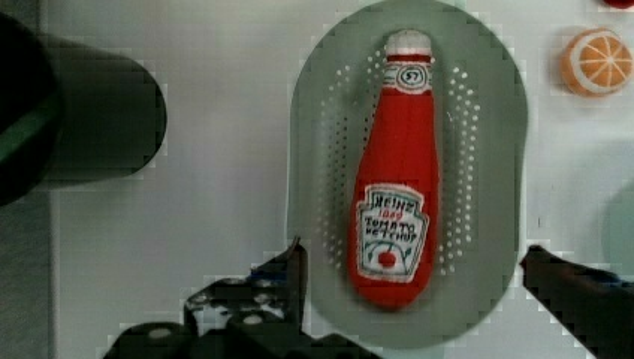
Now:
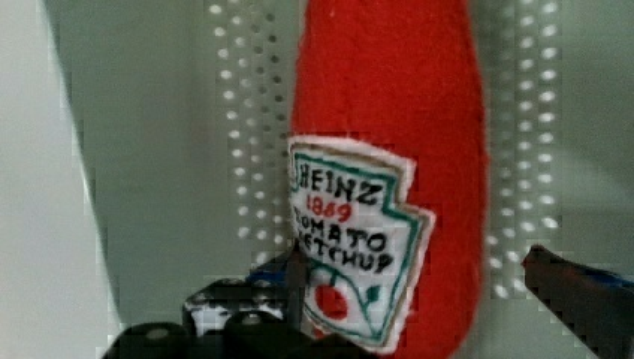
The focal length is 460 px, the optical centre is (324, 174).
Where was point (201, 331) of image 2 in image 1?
on the gripper
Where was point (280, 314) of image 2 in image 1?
on the gripper
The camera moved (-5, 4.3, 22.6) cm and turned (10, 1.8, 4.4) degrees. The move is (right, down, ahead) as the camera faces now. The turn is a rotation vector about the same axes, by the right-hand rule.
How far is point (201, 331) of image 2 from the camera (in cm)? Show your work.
In image 1: it moves with the camera, so can't triangulate
Estimated depth ≈ 10.8 cm
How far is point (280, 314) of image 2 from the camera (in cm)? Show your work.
In image 1: it moves with the camera, so can't triangulate
Estimated depth ≈ 10.9 cm
